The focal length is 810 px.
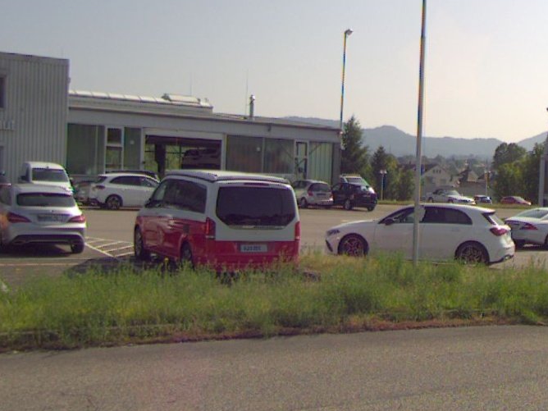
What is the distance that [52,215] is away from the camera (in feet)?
57.9

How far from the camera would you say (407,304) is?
10851 mm

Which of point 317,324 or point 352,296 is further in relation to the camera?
point 352,296

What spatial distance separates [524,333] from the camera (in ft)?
31.7

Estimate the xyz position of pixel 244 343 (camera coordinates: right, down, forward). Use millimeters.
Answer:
(-304, 1475, 9084)

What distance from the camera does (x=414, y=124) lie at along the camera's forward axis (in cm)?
1312

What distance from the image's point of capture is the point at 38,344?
8823 millimetres

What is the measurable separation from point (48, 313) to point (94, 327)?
0.54m

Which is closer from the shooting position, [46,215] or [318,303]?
[318,303]

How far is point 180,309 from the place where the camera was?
9.79 m

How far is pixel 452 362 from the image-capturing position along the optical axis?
7922mm

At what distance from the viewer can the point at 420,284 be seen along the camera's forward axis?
441 inches

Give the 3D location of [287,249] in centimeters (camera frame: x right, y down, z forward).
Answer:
(27, 76, 1460)

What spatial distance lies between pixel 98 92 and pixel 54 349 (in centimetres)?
4717

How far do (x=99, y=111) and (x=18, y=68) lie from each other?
283 inches

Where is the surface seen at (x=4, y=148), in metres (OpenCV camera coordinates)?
(-12.32, -2.50, 38.51)

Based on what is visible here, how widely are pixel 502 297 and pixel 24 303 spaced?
637cm

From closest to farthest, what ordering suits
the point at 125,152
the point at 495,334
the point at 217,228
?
the point at 495,334 < the point at 217,228 < the point at 125,152

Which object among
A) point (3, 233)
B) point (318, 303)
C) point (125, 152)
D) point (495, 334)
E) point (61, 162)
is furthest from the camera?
point (125, 152)

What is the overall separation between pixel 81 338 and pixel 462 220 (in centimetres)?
1059

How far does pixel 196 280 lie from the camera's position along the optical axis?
10.7 metres

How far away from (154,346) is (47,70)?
3253 cm

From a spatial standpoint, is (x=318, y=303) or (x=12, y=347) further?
(x=318, y=303)
